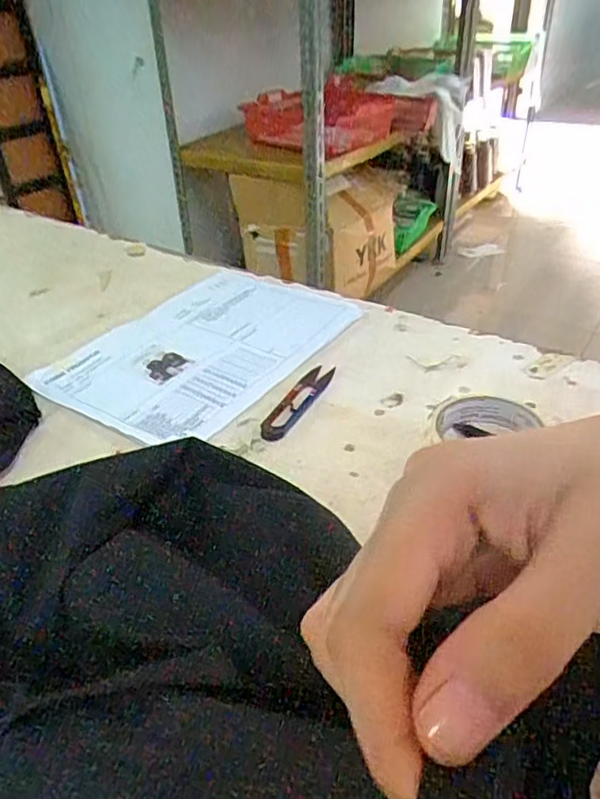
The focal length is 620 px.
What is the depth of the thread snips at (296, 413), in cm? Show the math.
Endpoints: (334, 366), (266, 442)
Real size ≈ 9.0 cm
Size in the image = √((334 − 266)² + (442 − 366)²) = 102 px
Distance from the camera = focal length × real size ÷ size in the image = 620 × 9.0 ÷ 102 = 54.7 cm
